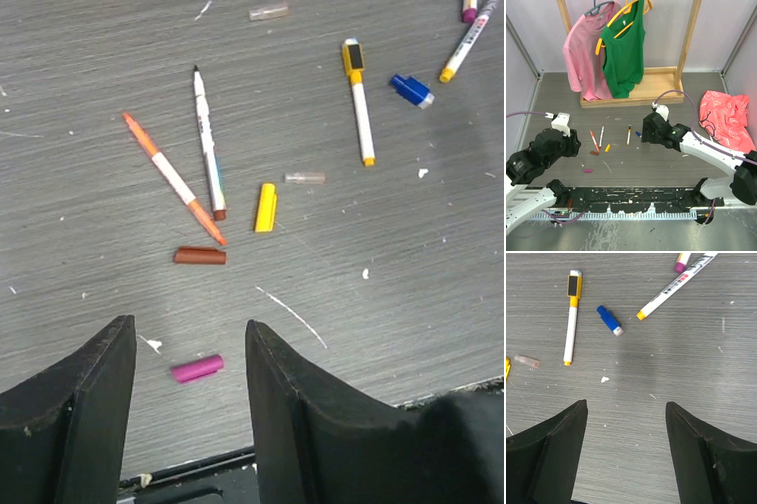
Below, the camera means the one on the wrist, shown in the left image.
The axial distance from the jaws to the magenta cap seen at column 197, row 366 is 89 mm.
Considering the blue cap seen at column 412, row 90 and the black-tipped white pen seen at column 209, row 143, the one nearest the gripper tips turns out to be the black-tipped white pen.
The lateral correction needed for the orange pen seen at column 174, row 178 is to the left.
